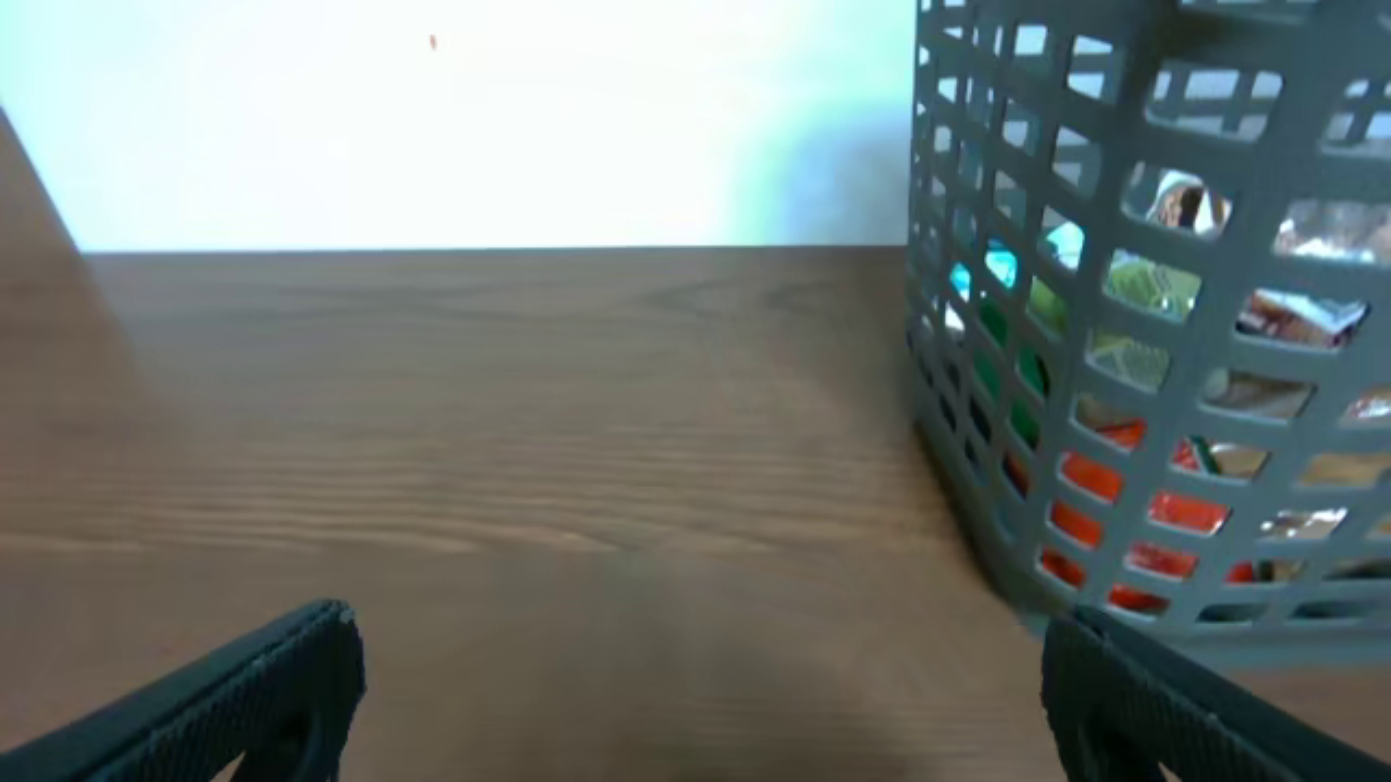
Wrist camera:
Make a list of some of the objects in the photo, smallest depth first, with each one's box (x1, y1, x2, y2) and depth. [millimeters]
gray plastic basket: [908, 0, 1391, 658]; 171 mm
red plastic package: [1041, 421, 1254, 613]; 221 mm

